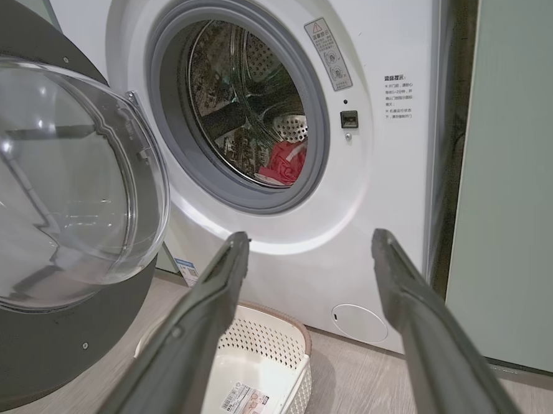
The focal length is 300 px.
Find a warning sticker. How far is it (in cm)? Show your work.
Position in the image: (317, 29)
Endpoints: (313, 21), (345, 88)
Size in pixels = √((345 - 313)² + (88 - 21)²) = 74 px
Physical size ≈ 8.2 cm
Depth = focal length × physical size / size in pixels = 300 × 8.2 / 74 = 33.2 cm
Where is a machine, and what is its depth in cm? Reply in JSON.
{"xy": [251, 74], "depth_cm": 74.7}
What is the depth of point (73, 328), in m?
0.362
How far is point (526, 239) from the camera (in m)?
0.363
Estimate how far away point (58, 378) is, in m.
0.339
